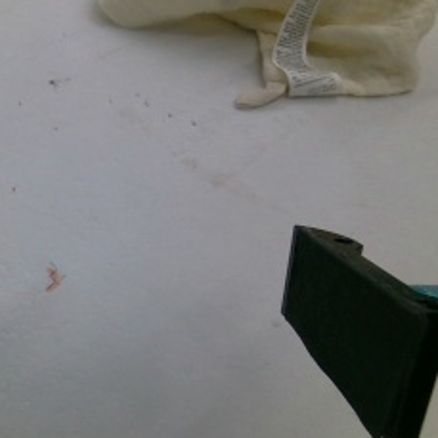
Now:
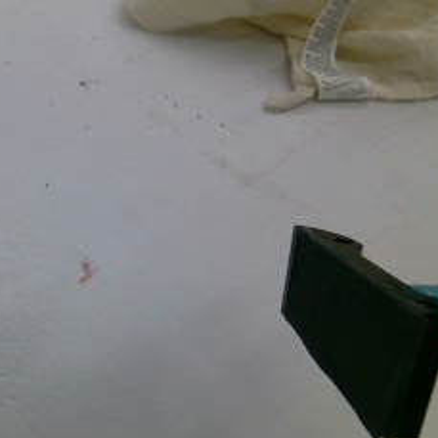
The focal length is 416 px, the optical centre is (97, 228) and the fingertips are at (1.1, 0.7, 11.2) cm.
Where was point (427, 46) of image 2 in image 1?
[395, 42]
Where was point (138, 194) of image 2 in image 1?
[107, 196]
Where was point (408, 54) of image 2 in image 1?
[377, 49]
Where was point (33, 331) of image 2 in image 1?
out of view
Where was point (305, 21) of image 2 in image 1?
[276, 16]
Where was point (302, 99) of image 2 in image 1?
[273, 96]
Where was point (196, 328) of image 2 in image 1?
[165, 334]
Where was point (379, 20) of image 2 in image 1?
[349, 14]
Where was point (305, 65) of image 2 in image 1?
[276, 62]
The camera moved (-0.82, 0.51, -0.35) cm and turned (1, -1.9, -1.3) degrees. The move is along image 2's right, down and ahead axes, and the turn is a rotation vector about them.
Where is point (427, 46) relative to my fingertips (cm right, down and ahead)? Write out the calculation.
In image 1: (395, 42)
Lens distortion: small
With the camera's turn undone = (395, 42) rotated by (-1, 1.9, 1.3) degrees = (418, 53)
Parallax in x = 418 - 427 = -9 px, too small to triangulate
Depth ≈ 24.6 cm
Right of the camera ≈ 19.8 cm
Down from the camera ≈ -10.9 cm
From the fingertips = (right, down, depth) - fingertips = (19.8, -10.9, 24.6) - (1.1, 0.7, 11.2) = (18.7, -11.6, 13.4) cm
Between the fingers? no
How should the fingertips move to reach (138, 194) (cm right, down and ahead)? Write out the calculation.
In image 1: (107, 196)
Lens distortion: small
With the camera's turn undone = (107, 196) rotated by (-1, 1.9, 1.3) degrees = (121, 204)
Parallax in x = 121 - 138 = -17 px
Pixels from centre = 121 - 97 = 24 px
Depth = (focal length × move right - pixels from centre × move ahead) / parallax = (416 × (-0.82) - 24 × (-0.35)) / (-17) = (-341.12 - (-8.4)) / (-17) = -332.72 / (-17) = 19.6 cm
Right of the camera = (x - centre x) × depth / focal length = (138 - 97) × 19.6 / 416 = 1.9 cm
Down from the camera = (y - centre y) × depth / focal length = (194 - 228) × 19.6 / 416 = -1.6 cm
From the fingertips = (right, down, depth) - fingertips = (1.9, -1.6, 19.6) - (1.1, 0.7, 11.2) = (0.8, -2.3, 8.4) cm
Between the fingers? no
